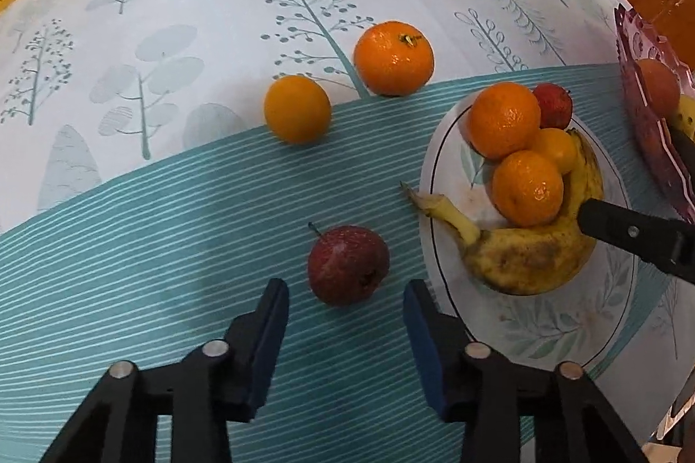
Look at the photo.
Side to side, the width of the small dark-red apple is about 1.4 inches.
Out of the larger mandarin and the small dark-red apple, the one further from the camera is the larger mandarin.
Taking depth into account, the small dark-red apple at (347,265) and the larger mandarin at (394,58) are 4.1 inches apart.
